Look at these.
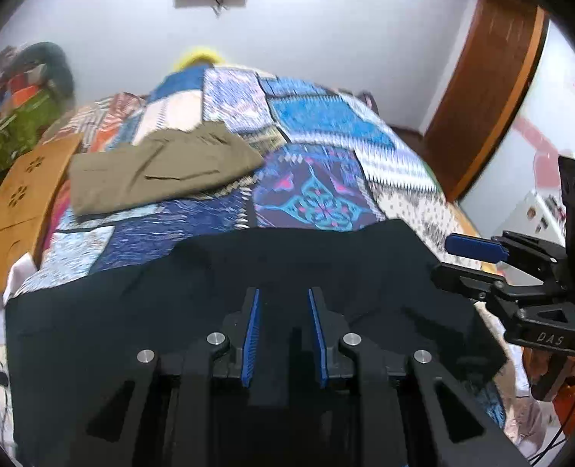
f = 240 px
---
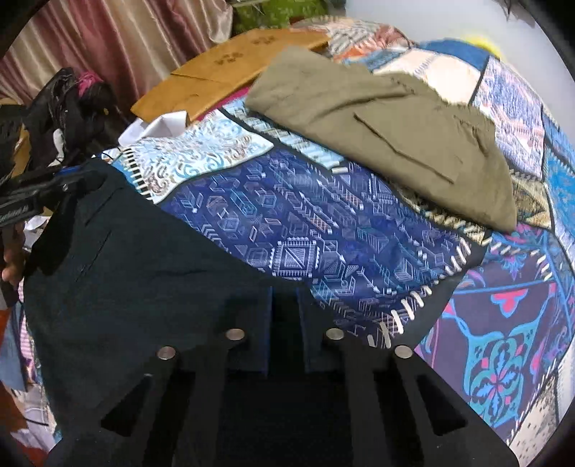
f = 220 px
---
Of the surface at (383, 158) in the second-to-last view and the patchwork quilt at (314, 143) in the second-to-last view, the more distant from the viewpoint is the surface at (383, 158) in the second-to-last view.
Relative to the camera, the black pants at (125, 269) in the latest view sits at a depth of 11.8 centimeters.
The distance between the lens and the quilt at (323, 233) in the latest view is 15.3 centimeters.
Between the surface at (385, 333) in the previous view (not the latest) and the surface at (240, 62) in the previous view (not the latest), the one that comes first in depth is the surface at (385, 333) in the previous view (not the latest).
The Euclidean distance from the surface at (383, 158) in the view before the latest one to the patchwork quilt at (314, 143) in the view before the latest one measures 16.7 centimeters.
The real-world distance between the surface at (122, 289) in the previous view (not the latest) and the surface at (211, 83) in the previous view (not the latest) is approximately 59.7 centimeters.
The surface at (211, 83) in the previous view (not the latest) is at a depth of 53.0 centimeters.
